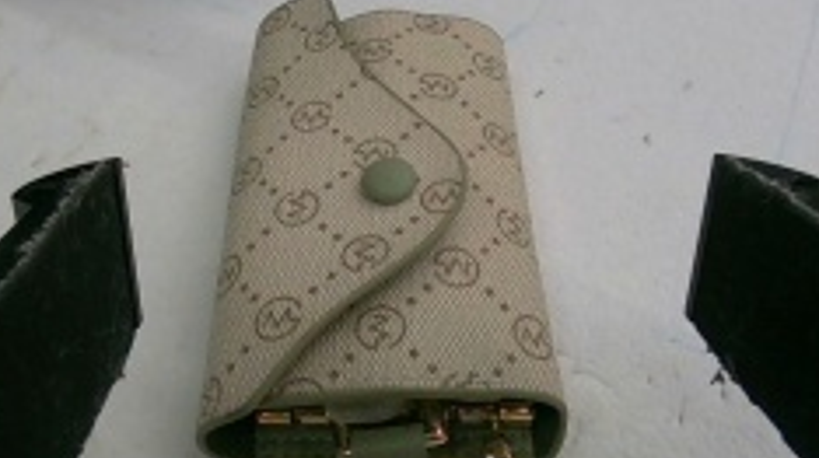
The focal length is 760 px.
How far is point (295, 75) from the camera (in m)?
0.163
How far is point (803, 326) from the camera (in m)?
0.085
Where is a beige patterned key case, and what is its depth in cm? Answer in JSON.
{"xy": [383, 351], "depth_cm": 12.5}
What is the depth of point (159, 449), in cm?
14.1
